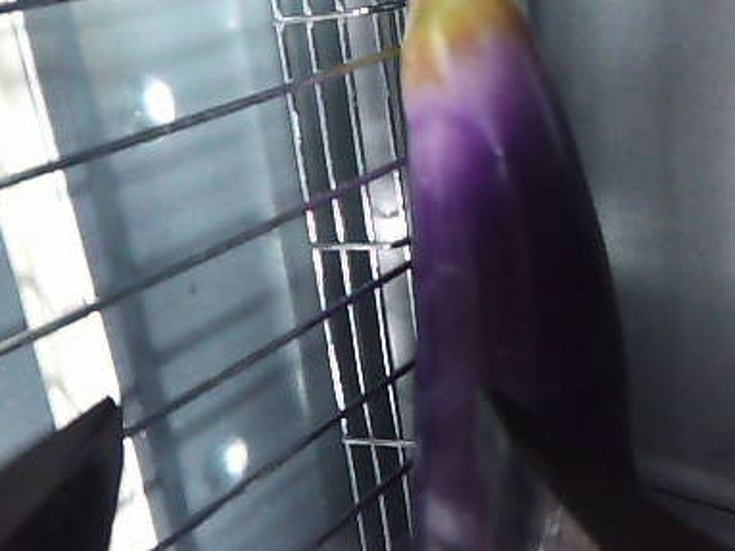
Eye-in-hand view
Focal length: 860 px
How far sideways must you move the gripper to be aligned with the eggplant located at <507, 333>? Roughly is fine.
1 inch right.
